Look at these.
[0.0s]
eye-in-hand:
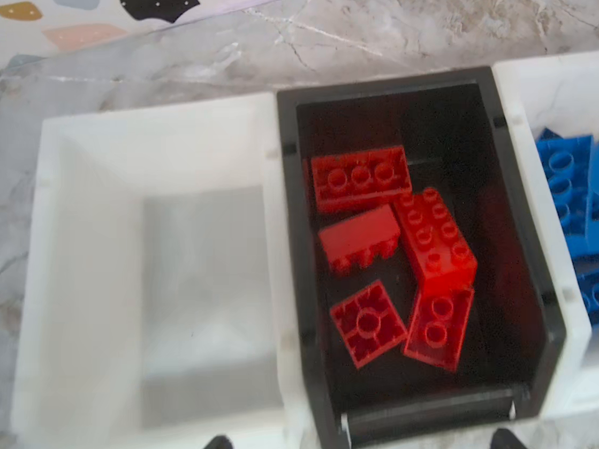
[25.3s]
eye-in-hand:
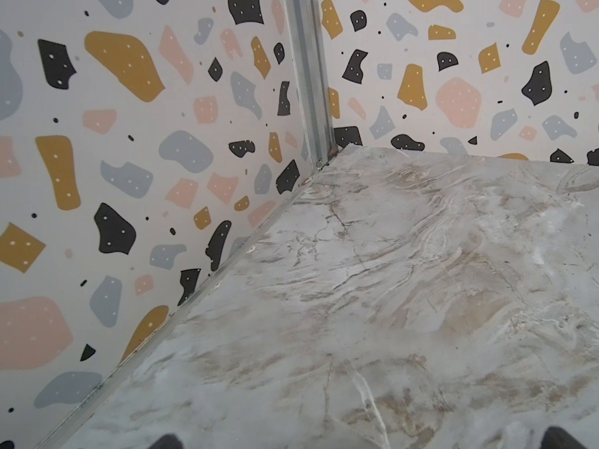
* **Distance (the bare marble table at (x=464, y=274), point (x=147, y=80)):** 31.3 cm.
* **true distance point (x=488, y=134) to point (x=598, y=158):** 13.3 cm.
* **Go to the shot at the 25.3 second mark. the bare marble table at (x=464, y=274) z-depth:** 27.9 cm.
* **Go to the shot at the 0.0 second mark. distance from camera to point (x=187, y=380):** 23.6 cm.
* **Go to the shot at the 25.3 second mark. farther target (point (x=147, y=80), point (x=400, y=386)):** Point (x=147, y=80).
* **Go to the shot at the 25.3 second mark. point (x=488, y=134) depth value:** 44.9 cm.
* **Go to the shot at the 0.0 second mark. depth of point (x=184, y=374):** 23.8 cm.
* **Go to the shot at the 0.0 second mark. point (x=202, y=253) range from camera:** 26.2 cm.
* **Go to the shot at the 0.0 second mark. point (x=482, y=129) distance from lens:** 18.9 cm.
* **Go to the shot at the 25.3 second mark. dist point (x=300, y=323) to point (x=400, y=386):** 9.1 cm.
